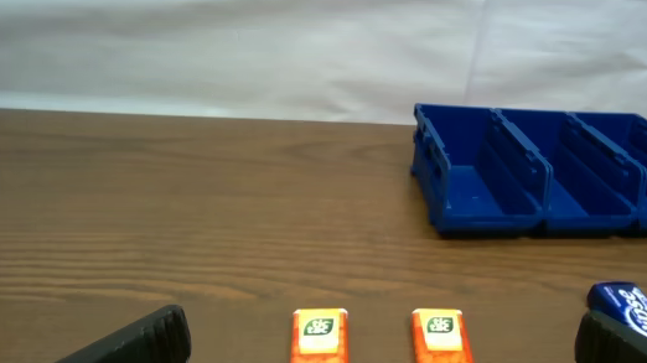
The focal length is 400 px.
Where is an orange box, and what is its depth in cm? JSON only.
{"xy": [445, 362], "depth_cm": 25.8}
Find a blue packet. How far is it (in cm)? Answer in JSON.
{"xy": [615, 297], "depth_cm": 30.8}
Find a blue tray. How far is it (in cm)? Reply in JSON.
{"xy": [519, 170], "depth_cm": 40.2}
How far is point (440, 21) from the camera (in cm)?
54.1
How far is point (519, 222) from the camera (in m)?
0.374
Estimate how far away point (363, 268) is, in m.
0.345
